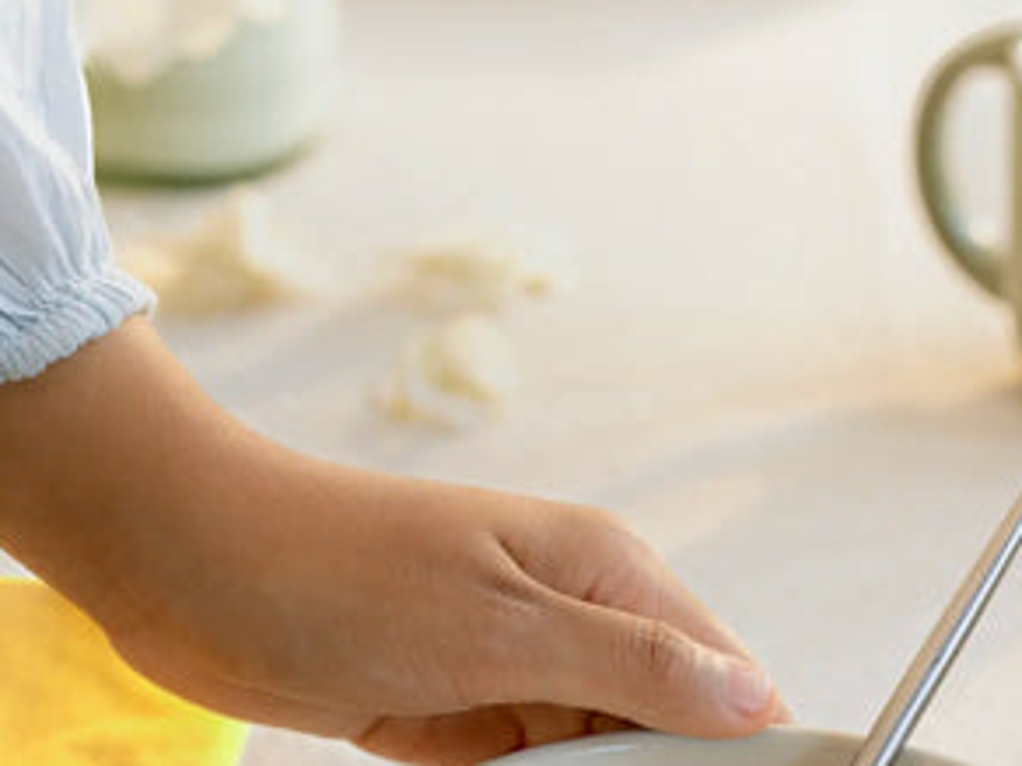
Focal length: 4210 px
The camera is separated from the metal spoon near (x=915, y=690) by 79.5cm.
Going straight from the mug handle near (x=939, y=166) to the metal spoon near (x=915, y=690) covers 36.7cm.
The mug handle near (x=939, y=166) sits 112.8cm from the camera.
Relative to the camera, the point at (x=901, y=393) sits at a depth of 110.5cm.
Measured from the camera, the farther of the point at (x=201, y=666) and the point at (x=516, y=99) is the point at (x=516, y=99).
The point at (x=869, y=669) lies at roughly 95.6cm from the camera.
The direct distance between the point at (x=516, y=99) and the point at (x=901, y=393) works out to 26.3cm.
